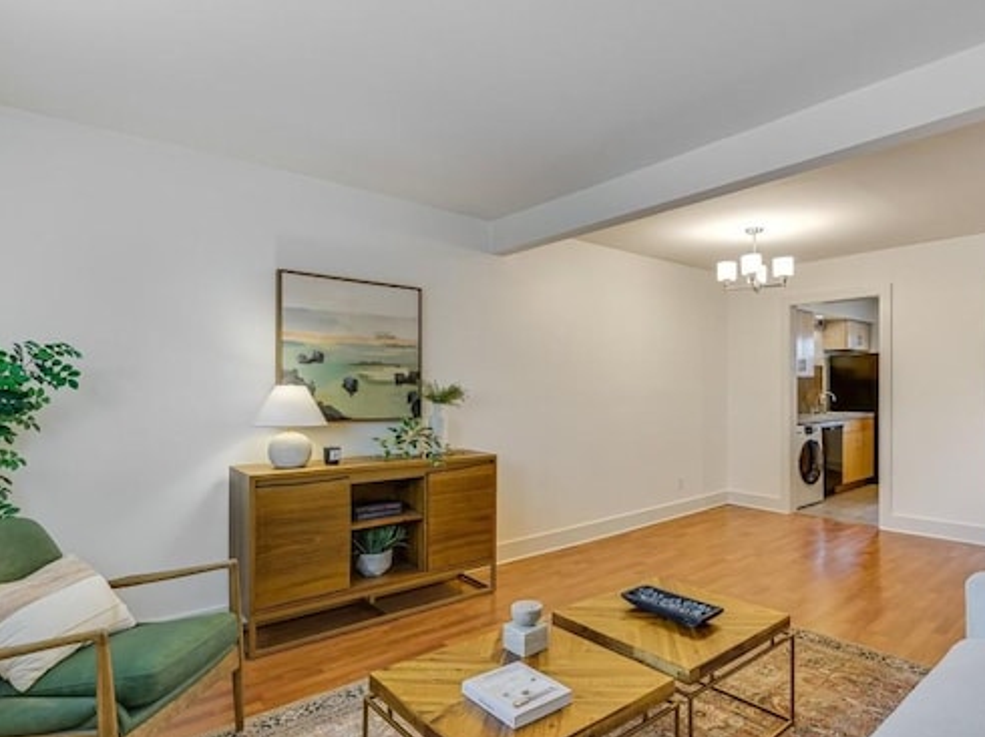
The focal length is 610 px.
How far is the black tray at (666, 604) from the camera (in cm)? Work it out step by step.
Opposite edges: (620, 592), (713, 620)
Real span ≈ 33.8 cm
Apparent span = √((713 − 620)² + (620 − 592)²) = 97 px
Distance from the camera = focal length × real span / apparent span = 610 × 33.8 / 97 = 212.6 cm
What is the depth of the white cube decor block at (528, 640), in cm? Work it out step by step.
Opposite edges: (501, 640), (548, 640)
Real span ≈ 14.6 cm
Apparent span = 548 − 501 = 47 px
Distance from the camera = focal length × real span / apparent span = 610 × 14.6 / 47 = 189.5 cm
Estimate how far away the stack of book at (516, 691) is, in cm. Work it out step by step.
Opposite edges: (461, 689), (571, 698)
Real span ≈ 28.4 cm
Apparent span = √((571 − 461)² + (698 − 689)²) = 110 px
Distance from the camera = focal length × real span / apparent span = 610 × 28.4 / 110 = 157.5 cm
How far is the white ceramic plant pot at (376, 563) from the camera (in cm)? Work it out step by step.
Opposite edges: (355, 567), (392, 561)
Real span ≈ 20.0 cm
Apparent span = √((392 − 355)² + (567 − 561)²) = 37 px
Distance from the camera = focal length × real span / apparent span = 610 × 20.0 / 37 = 329.7 cm
